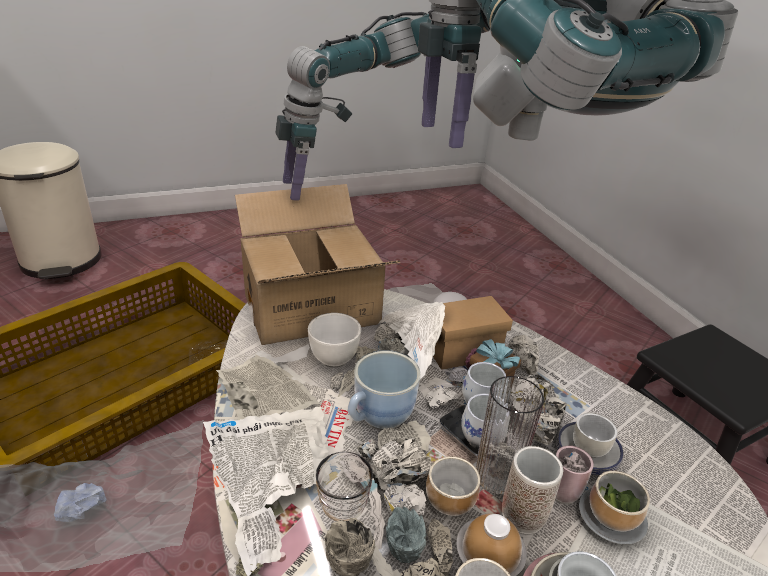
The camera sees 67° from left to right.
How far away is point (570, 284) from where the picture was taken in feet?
6.675

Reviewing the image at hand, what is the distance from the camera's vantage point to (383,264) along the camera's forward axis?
946 millimetres

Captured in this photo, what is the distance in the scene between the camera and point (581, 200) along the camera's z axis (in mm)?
2125

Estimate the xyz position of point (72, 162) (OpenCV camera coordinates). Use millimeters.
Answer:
(-947, -382, 1777)

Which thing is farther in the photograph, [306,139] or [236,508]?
[306,139]

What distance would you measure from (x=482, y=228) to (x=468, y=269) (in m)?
0.344

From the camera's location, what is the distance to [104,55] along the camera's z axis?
1946 mm

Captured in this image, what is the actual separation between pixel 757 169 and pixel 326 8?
1.498 meters

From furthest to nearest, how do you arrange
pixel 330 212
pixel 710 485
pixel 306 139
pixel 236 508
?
pixel 330 212, pixel 306 139, pixel 710 485, pixel 236 508

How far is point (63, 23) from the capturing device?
1859 millimetres

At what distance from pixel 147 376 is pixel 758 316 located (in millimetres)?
1607

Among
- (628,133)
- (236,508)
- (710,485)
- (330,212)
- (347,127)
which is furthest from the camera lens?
(347,127)

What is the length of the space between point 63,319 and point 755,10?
1.916m

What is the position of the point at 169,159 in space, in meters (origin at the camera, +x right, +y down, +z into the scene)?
(-0.808, -0.484, 2.200)

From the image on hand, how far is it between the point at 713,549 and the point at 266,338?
2.385ft

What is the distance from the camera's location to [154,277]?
1.697m

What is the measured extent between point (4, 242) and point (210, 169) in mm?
757

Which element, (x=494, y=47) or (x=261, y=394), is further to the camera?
(x=494, y=47)

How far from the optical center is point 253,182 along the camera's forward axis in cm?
236.6

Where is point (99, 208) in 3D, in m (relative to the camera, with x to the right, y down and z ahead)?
(-1.066, -0.298, 2.190)

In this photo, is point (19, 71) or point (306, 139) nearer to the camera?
point (306, 139)

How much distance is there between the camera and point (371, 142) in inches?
96.84

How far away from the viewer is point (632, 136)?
185.3 centimetres
